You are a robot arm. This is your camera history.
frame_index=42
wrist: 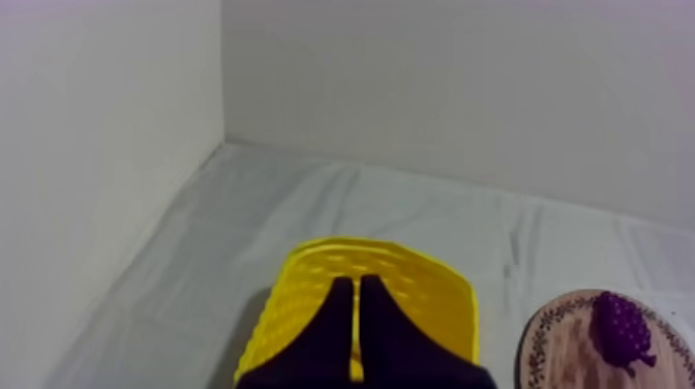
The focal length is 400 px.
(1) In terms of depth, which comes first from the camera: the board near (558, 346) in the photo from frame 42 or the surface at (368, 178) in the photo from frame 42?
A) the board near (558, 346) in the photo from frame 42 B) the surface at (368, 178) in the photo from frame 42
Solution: A) the board near (558, 346) in the photo from frame 42
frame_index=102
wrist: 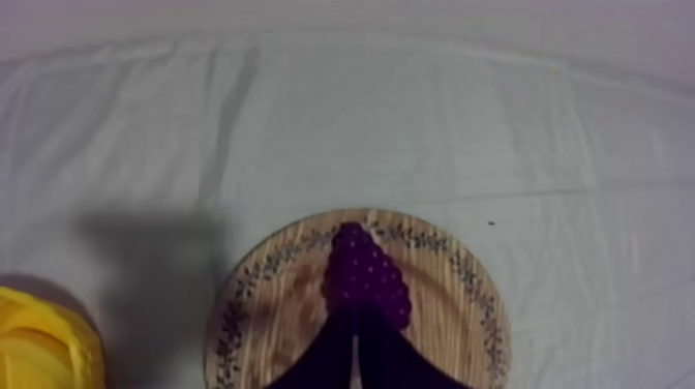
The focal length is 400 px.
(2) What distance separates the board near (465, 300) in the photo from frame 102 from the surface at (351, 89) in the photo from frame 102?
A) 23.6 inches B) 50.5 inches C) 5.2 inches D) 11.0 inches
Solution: D) 11.0 inches
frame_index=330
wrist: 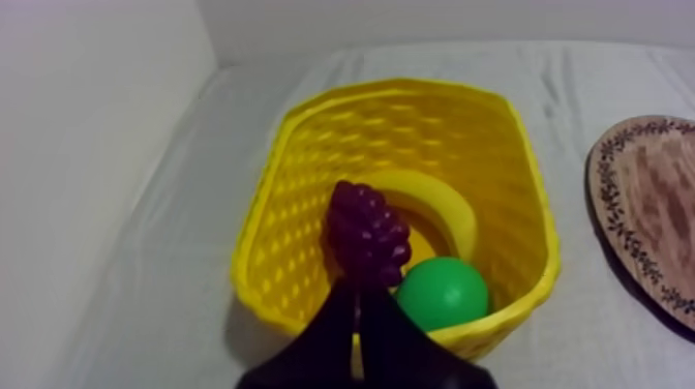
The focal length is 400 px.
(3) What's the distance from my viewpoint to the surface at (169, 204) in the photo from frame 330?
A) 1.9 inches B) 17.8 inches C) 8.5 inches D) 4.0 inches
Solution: B) 17.8 inches
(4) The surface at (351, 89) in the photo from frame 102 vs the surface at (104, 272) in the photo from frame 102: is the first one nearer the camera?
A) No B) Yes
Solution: A) No
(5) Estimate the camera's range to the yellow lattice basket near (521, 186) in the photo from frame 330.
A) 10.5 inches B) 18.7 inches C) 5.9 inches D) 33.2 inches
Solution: A) 10.5 inches
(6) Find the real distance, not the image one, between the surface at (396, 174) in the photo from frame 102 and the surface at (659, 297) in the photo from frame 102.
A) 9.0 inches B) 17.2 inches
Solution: B) 17.2 inches
